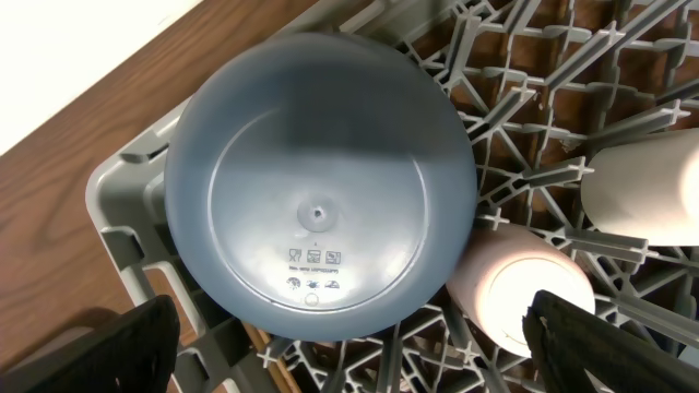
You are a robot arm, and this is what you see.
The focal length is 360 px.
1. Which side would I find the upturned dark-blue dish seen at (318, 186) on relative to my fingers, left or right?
left
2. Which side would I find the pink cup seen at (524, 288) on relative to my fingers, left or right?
right
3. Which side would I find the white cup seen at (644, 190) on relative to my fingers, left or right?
right
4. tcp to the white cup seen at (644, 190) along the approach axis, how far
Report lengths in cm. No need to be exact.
11 centimeters
